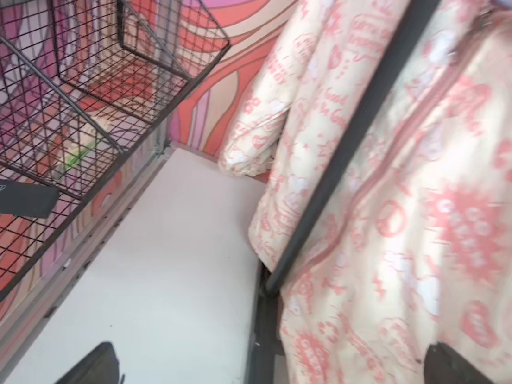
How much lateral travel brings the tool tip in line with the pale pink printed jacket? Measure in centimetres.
Right 15.2 cm.
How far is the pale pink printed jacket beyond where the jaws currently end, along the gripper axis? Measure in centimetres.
~9.6 cm.
